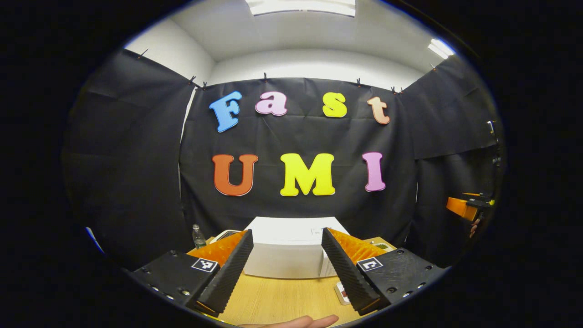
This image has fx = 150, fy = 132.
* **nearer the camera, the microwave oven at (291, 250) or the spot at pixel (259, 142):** microwave oven at (291, 250)
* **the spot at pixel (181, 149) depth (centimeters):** 77
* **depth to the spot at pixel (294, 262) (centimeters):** 40
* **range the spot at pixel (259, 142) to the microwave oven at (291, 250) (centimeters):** 71
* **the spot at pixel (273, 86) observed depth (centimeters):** 95
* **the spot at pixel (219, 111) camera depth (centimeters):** 89
